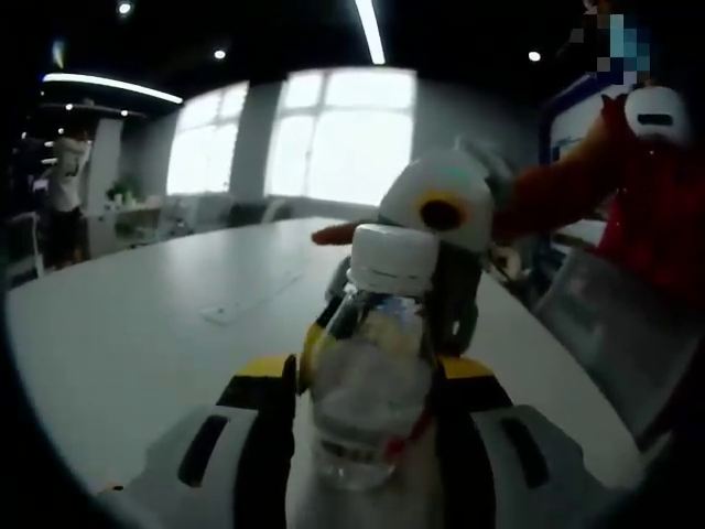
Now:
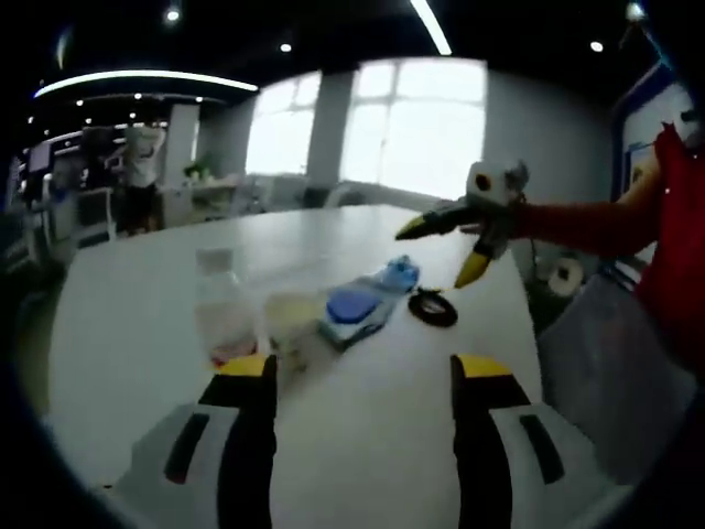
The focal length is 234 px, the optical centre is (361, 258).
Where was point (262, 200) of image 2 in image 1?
[188, 221]
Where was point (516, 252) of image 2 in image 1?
hidden
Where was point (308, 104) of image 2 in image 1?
[233, 116]
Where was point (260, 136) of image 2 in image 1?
[182, 153]
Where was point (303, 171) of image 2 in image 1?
[226, 188]
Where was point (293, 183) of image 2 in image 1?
[218, 201]
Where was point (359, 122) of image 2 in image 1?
[285, 134]
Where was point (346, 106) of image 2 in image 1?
[272, 118]
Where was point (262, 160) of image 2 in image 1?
[184, 179]
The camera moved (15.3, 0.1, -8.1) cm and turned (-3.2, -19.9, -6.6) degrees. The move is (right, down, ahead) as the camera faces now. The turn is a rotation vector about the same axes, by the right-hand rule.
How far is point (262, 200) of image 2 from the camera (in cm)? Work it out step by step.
In image 1: (188, 221)
Lens distortion: too large to triangulate
Depth by eye ≈ 258.4 cm
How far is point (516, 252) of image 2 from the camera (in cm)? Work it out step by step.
In image 1: hidden, so can't triangulate
Depth by eye ≈ 200.0 cm
